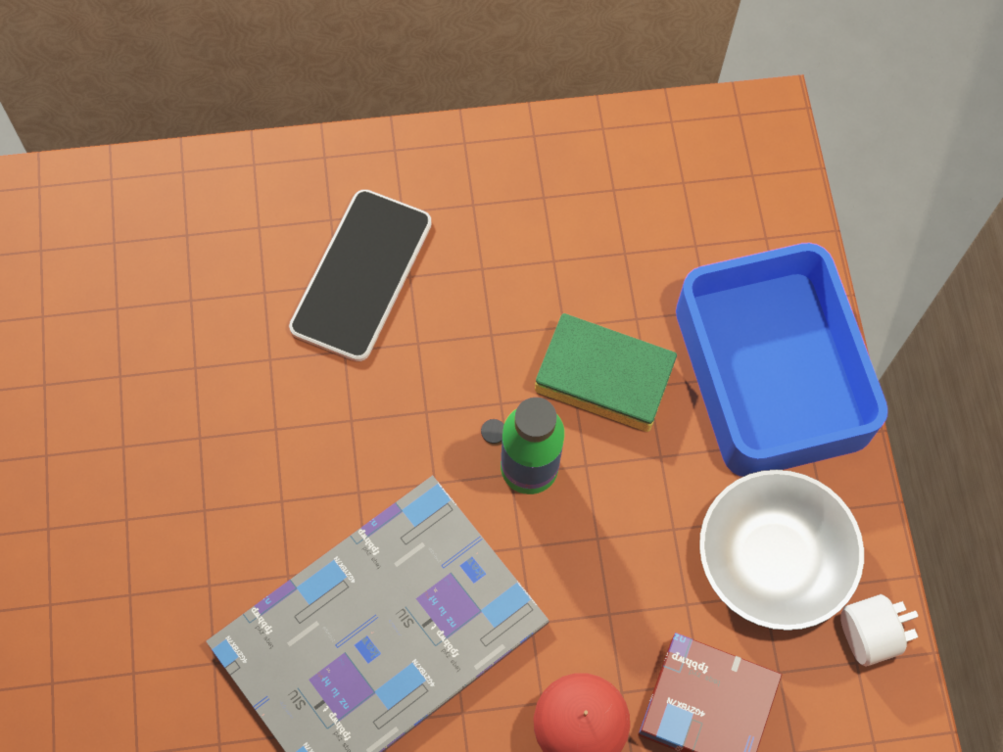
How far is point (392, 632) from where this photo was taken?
1.168 m

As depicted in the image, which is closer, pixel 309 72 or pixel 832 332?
pixel 832 332

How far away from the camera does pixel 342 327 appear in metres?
1.259

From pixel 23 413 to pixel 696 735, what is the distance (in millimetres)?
576

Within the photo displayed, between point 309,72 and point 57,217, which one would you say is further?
point 309,72

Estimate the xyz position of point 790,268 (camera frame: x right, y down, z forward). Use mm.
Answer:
(236, -88, 1278)

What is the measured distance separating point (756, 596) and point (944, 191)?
1.344 m

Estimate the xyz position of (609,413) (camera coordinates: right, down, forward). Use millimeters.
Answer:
(85, 30, 1233)

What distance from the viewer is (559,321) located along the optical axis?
1.247m

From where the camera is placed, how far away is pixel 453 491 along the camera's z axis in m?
1.220

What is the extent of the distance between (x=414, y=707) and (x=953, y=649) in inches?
42.04

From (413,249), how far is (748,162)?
11.68 inches

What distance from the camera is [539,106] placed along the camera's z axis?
1348 mm

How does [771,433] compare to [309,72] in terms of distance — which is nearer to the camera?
[771,433]

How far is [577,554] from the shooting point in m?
1.203

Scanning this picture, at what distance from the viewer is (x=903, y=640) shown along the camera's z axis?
1.148 metres

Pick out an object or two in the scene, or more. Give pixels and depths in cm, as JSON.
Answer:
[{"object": "tray", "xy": [780, 359], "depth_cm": 126.3}, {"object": "sponge", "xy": [605, 372], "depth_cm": 123.2}]

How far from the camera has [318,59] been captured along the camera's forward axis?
5.248 ft
